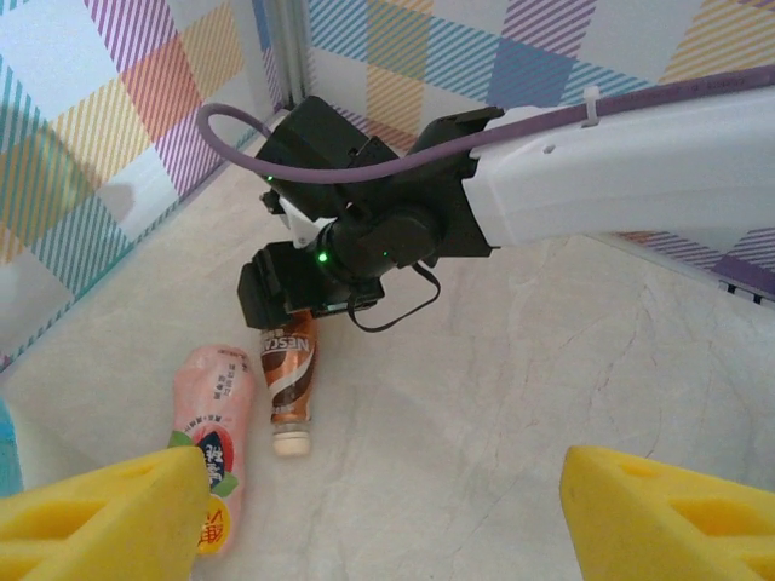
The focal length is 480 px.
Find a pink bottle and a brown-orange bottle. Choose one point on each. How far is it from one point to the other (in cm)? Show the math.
Pink bottle: at (216, 380), depth: about 41.0 cm
Brown-orange bottle: at (288, 347), depth: about 43.6 cm
Gap across the image: about 6.3 cm
Depth gap = 43.6 - 41.0 = 2.6 cm
Total distance = sqrt(gap across the image^2 + depth gap^2) = sqrt(6.3^2 + 2.6^2) = 6.8 cm
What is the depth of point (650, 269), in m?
0.565
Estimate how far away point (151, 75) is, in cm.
51.1
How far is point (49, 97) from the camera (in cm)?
42.5
